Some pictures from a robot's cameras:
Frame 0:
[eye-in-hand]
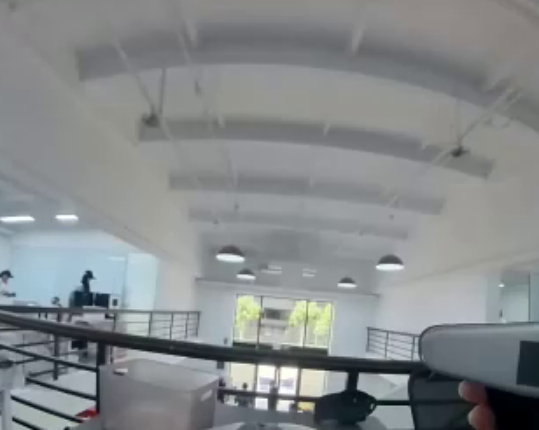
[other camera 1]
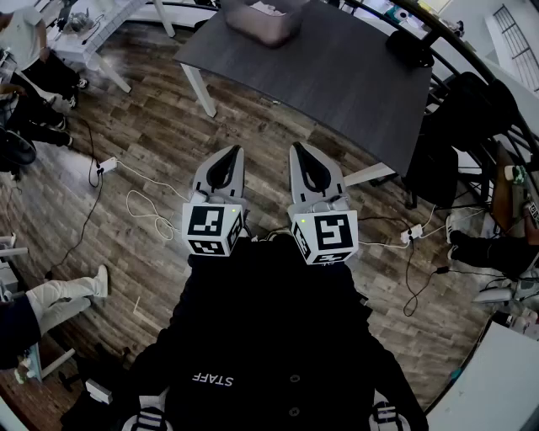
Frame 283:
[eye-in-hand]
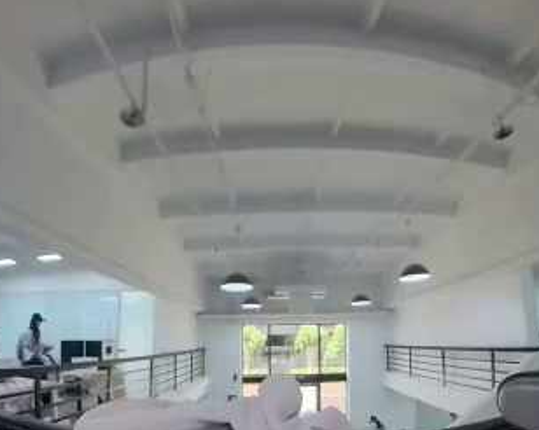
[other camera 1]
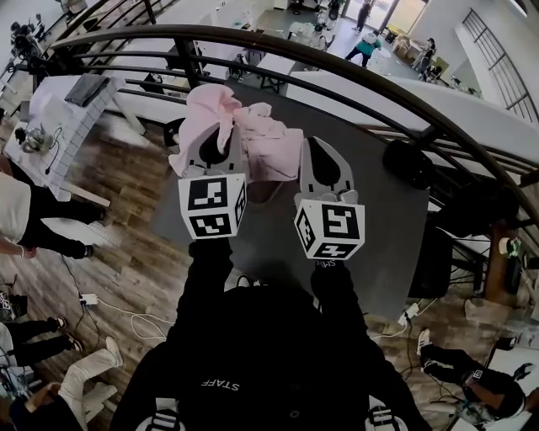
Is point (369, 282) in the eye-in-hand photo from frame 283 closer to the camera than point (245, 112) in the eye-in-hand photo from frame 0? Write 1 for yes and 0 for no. 0
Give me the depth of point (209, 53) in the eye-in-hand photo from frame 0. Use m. ~2.52 m
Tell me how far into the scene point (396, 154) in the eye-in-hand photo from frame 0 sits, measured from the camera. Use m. ~3.84 m
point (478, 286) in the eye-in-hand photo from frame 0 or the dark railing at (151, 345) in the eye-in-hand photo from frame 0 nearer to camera the dark railing at (151, 345) in the eye-in-hand photo from frame 0
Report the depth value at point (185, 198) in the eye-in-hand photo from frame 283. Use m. ~4.61 m
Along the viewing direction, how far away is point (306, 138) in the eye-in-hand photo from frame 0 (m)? ~3.88 m
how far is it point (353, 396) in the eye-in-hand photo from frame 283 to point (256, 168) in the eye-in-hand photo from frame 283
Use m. ~6.39 m
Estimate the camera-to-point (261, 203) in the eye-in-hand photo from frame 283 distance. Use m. ~4.74 m
